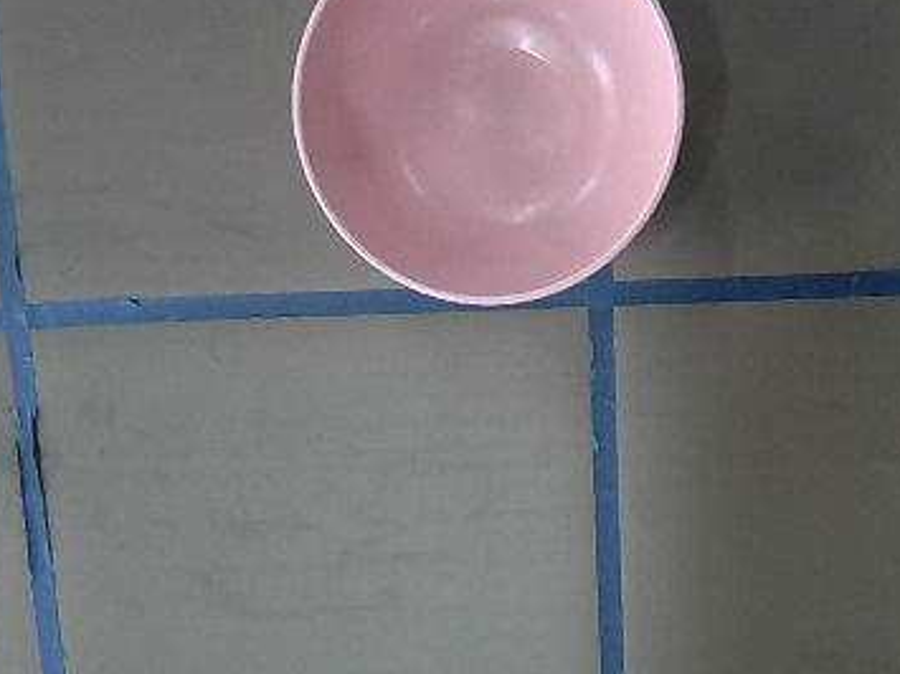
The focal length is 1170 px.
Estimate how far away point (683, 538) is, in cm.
47.5
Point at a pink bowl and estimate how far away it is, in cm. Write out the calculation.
Location: (488, 77)
Edge pixels: (295, 102), (680, 102)
Apparent span = 680 - 295 = 385 px
Physical span ~ 13.3 cm
Depth = focal length * physical span / apparent span = 1170 * 13.3 / 385 = 40.4 cm
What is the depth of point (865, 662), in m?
0.478
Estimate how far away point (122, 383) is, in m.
0.480
